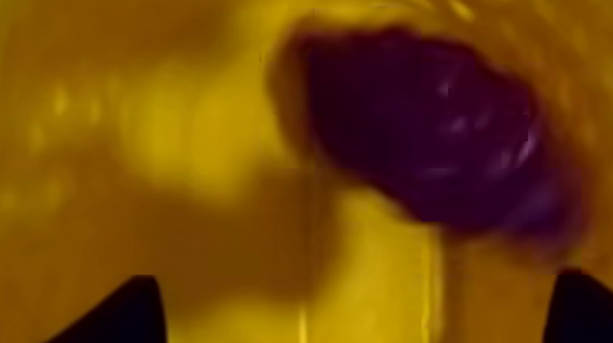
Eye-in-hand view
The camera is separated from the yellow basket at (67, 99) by 8.0 inches.
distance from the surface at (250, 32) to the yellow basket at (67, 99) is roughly 3.5 inches
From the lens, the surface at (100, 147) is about 9.1 inches away.
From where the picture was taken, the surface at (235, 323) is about 10.1 inches away.
